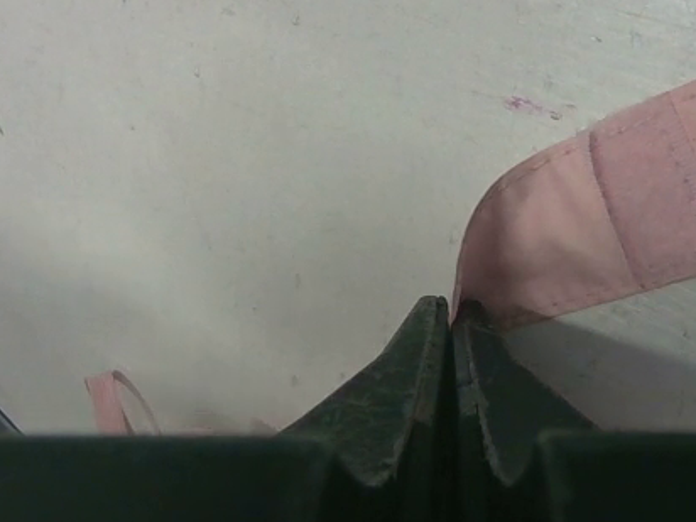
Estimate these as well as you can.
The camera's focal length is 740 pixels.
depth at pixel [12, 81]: 27 cm
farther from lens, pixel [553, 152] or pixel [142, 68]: pixel [142, 68]
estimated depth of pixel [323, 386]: 19 cm
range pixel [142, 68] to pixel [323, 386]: 10 cm
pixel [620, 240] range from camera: 12 cm
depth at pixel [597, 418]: 13 cm
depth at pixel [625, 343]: 13 cm
